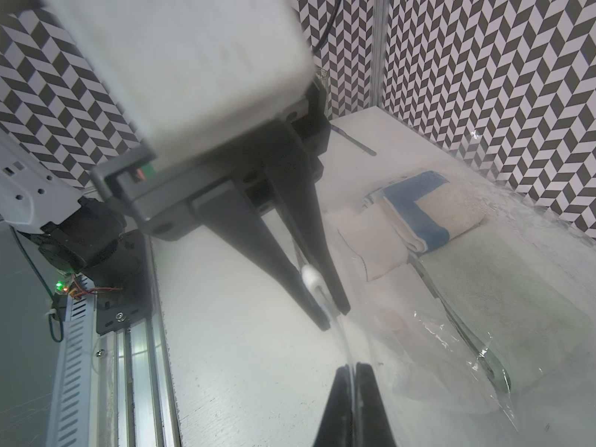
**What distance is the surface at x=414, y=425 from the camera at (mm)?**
It's roughly 276 mm from the lens.

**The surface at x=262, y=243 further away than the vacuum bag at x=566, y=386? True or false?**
False.

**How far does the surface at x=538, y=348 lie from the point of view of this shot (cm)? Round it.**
Approximately 31 cm.

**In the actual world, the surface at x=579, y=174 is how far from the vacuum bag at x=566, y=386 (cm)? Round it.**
approx 33 cm

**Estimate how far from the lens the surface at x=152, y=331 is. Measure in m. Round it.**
Close to 0.39 m.

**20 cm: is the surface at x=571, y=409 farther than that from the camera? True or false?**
True.

